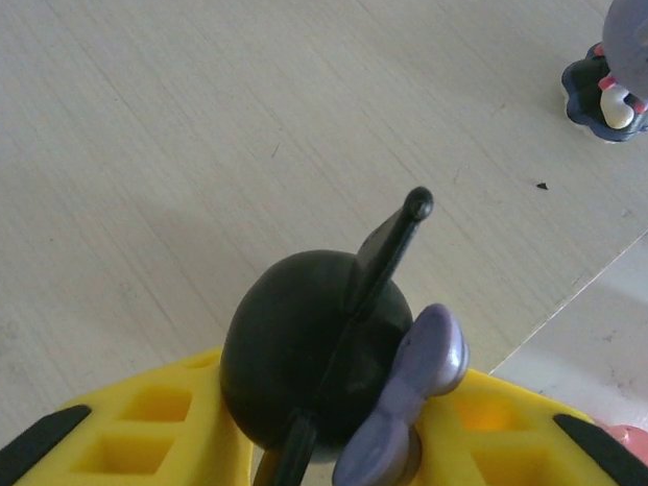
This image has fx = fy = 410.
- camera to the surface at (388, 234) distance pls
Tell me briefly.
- 66 mm from the camera.
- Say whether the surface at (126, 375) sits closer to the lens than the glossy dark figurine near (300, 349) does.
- No
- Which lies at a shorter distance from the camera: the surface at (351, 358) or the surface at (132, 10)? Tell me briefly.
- The surface at (351, 358) is nearer.
